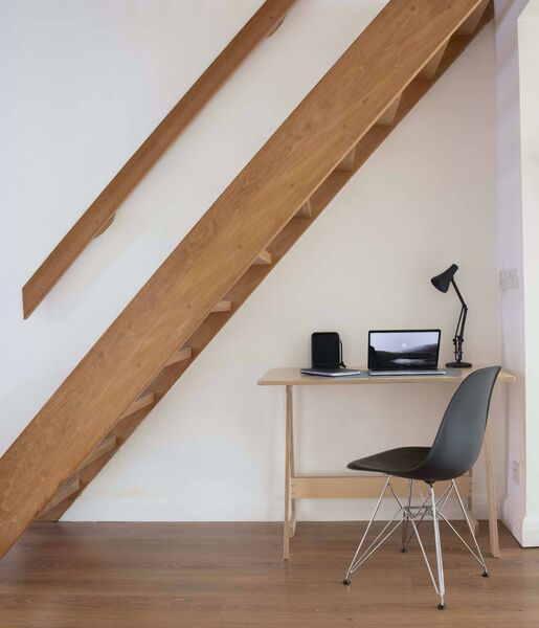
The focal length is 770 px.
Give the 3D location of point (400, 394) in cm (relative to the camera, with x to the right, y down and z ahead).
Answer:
(66, 41, 391)

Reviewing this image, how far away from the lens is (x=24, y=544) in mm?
3617

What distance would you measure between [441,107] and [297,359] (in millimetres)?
1464

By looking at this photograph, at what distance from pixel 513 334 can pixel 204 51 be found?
2086 millimetres

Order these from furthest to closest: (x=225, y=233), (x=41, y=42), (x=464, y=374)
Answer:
(x=41, y=42) > (x=464, y=374) > (x=225, y=233)

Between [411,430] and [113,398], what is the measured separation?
5.56 ft

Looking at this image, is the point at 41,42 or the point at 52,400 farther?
the point at 41,42

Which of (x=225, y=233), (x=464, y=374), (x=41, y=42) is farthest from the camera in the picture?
(x=41, y=42)

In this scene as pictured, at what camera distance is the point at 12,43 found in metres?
4.02

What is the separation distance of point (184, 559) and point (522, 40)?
9.07ft

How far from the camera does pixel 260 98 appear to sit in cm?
392

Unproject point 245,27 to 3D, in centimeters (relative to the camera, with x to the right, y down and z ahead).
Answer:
(-12, -138, 372)

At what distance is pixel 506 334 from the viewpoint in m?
3.77

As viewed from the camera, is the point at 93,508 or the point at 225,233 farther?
the point at 93,508

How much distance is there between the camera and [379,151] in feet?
12.8

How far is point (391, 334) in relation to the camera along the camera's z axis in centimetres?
360

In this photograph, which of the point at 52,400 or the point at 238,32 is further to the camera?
the point at 238,32

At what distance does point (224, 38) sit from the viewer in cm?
394

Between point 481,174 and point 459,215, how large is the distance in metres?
0.23

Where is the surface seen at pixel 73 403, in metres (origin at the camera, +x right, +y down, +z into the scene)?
(-0.73, 0.33, 2.87)

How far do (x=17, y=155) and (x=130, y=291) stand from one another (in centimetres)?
93

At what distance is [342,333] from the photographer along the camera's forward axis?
3916mm

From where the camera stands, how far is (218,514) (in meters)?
3.94
